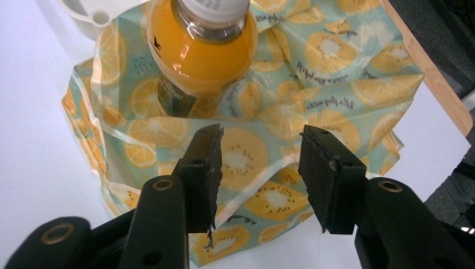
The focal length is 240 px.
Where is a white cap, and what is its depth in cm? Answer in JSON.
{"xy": [222, 11], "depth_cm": 9.8}
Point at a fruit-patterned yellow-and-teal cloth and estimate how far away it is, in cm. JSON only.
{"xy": [332, 79], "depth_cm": 21.6}
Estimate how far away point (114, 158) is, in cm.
18.5
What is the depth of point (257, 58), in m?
0.26
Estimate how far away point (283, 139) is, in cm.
18.4
